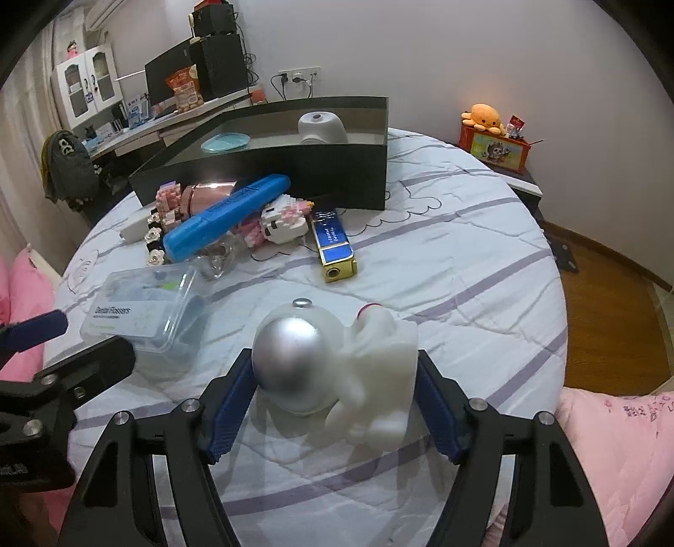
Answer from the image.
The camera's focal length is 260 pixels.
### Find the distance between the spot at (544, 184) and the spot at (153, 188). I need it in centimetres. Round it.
169

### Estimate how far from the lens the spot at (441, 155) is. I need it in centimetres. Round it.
26

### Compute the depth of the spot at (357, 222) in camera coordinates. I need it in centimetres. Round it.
19

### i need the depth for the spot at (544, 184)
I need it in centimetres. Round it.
102

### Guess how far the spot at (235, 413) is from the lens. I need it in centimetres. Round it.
8

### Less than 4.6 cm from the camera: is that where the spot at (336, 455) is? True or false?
False

